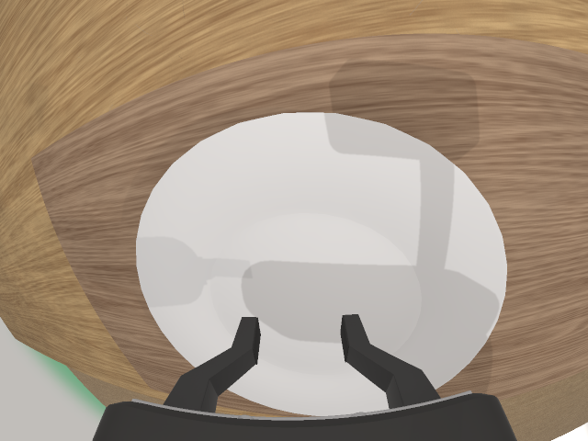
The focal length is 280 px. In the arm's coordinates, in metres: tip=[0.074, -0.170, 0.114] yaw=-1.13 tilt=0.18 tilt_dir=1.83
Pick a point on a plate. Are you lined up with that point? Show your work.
Plate: pixel (321, 256)
Spot straight below the gripper: (312, 272)
Gap right in the image ≈ 0.005 m
Gap up in the image ≈ 0.012 m
Image right, in the arm's axes = (cos(yaw), sin(yaw)) = (cos(-1.13), sin(-1.13)) = (0.427, -0.904)
Image up, in the arm's axes = (-sin(yaw), cos(yaw)) = (0.904, 0.427)
Move = gap right × image right + gap up × image up = 0.005 × (0.427, -0.904) + 0.012 × (0.904, 0.427) = (0.013, 0.001) m
Target = tip + move = (0.074, -0.170) + (0.013, 0.001) = (0.087, -0.169) m
Length of the move = √(0.013² + 0.001²) = 0.013 m
Lined up (within 0.02 m)? 0.013 < 0.02, so yes
